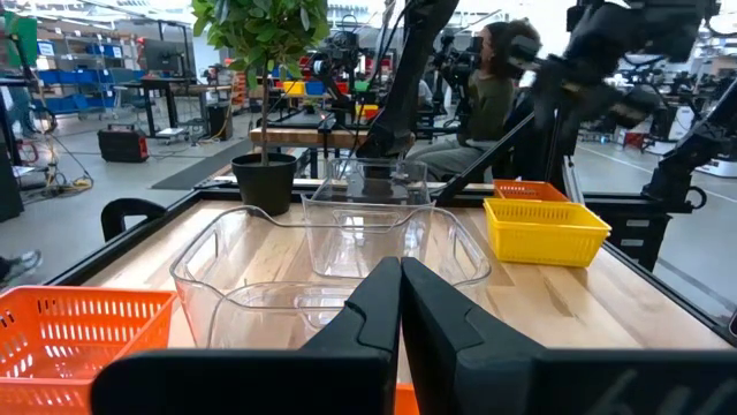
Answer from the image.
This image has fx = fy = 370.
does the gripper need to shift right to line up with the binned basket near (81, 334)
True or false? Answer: false
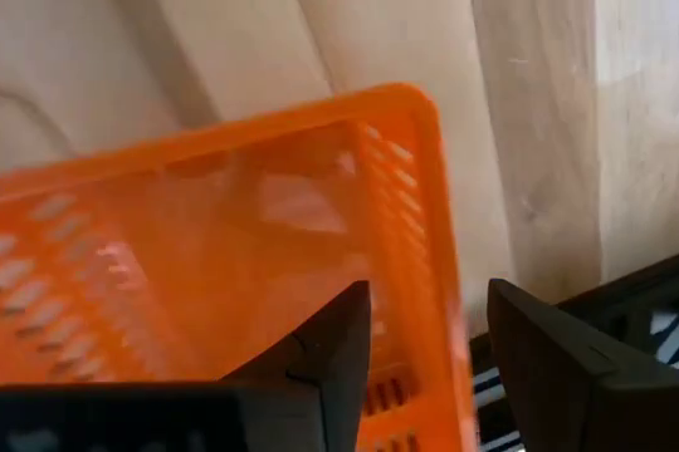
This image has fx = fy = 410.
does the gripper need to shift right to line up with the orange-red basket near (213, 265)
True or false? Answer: false
